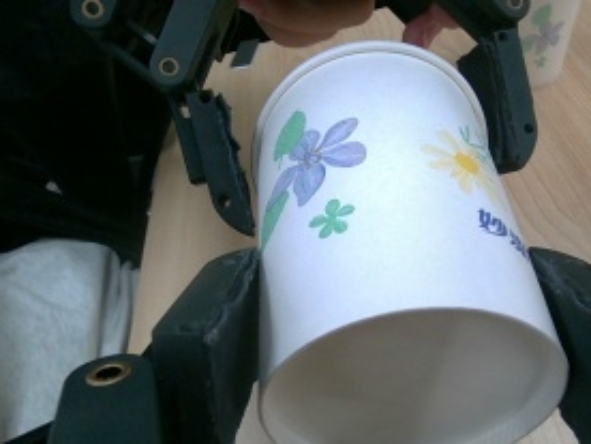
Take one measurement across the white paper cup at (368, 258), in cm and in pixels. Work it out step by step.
True size ≈ 4.6 cm
Edge pixels: (262, 261), (525, 255)
Size in the image = √((525 - 262)² + (261 - 255)²) = 263 px
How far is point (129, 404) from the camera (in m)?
0.060
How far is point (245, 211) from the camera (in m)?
0.127
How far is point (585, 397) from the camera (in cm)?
7.3
